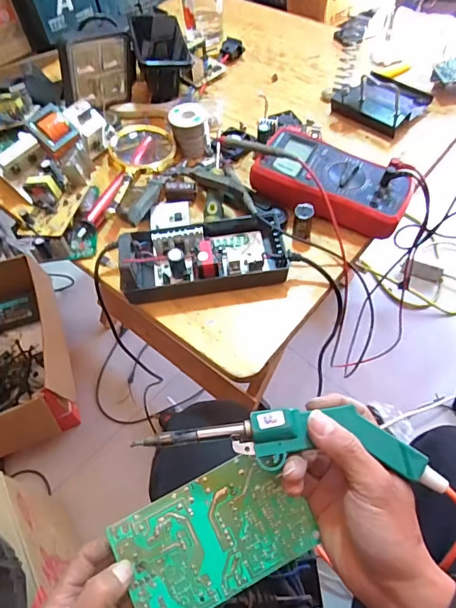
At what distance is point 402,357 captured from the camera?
103.0 cm

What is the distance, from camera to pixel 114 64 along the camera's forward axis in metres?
0.622

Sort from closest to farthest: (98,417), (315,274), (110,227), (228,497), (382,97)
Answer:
1. (228,497)
2. (315,274)
3. (110,227)
4. (382,97)
5. (98,417)

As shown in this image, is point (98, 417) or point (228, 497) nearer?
point (228, 497)

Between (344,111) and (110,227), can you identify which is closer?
(110,227)

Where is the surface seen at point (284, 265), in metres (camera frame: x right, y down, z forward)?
(0.061, -0.042, 0.455)

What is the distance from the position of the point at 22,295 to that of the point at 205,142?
31.71 inches

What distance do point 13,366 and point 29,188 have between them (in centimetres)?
62.6

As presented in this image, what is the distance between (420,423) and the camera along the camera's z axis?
926 mm

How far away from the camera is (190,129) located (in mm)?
576

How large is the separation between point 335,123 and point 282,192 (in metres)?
0.200

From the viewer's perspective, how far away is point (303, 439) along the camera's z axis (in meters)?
0.326

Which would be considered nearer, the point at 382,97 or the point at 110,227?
the point at 110,227

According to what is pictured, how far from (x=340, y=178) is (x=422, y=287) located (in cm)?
70.5

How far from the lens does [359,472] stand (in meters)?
0.297

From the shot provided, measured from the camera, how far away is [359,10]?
1440mm

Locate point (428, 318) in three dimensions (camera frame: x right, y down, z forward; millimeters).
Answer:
(492, 36, 1036)

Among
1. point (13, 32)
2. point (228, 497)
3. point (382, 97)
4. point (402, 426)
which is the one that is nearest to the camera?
point (228, 497)

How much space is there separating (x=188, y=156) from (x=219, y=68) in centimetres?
20.6

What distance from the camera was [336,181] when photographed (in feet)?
1.596

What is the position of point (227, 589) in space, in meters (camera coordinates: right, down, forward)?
(-0.001, 0.227, 0.335)

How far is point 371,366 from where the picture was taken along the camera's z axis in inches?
41.31

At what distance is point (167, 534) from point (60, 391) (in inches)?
23.40
